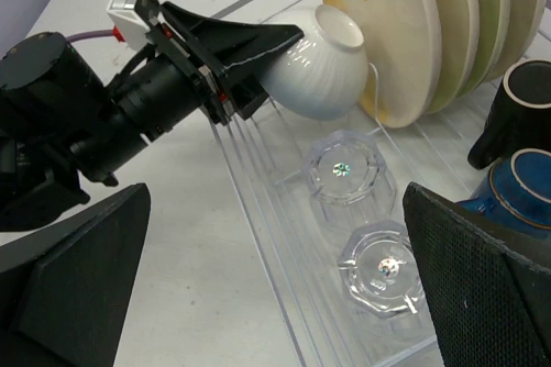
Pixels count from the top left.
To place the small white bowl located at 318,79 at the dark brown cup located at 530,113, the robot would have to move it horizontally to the right in the image.
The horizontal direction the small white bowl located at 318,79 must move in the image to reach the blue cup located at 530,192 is right.
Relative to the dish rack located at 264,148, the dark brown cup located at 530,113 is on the right in the image.
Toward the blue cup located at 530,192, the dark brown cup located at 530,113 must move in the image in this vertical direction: down.
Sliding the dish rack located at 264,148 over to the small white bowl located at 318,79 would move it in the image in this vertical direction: up.
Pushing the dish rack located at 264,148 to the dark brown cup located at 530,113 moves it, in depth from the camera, closer
